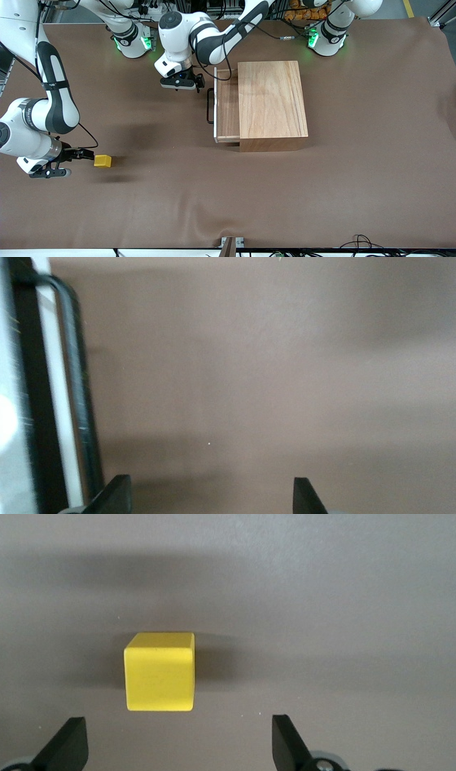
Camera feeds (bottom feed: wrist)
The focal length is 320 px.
### How wide does the hand have to open to take the block at x=159, y=671?
I'd estimate 5.4 centimetres.

